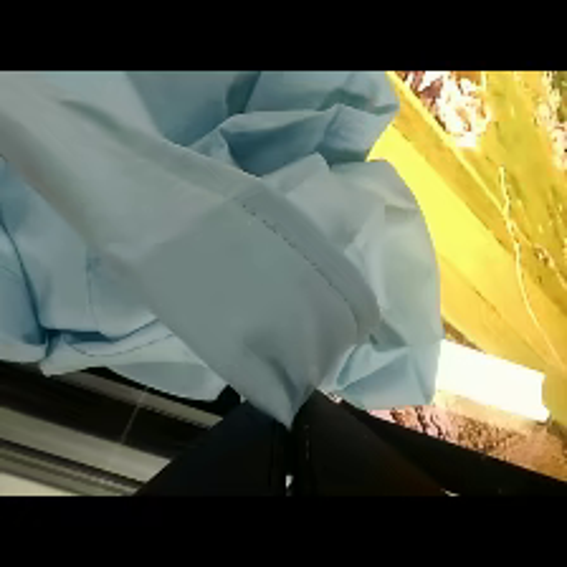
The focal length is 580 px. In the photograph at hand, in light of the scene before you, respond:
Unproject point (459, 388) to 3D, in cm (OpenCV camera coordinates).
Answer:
(14.7, 5.1, 40.7)

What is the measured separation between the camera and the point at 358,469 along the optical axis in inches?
4.50

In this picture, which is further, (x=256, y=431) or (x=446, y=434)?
(x=446, y=434)

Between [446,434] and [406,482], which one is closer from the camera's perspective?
[406,482]

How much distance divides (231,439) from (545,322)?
0.336 m

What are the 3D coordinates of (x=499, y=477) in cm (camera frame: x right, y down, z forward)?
(18.5, 12.0, 43.0)

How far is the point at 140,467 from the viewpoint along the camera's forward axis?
43.4 centimetres

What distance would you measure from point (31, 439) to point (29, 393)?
0.036m

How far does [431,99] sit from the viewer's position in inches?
13.82

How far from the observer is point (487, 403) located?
0.411 m

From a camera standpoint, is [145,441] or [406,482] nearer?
[406,482]

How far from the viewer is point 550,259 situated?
0.381 metres

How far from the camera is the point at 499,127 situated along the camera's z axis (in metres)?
0.356

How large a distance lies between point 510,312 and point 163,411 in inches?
9.90

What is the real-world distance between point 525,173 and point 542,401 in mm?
159

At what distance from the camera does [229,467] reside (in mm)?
114

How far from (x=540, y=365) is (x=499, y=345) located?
3.2 centimetres

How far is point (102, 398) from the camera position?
1.375 feet

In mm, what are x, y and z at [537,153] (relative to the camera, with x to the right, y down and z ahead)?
(178, -100, 360)

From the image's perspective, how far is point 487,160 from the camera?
0.365 meters

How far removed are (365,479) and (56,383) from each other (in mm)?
345
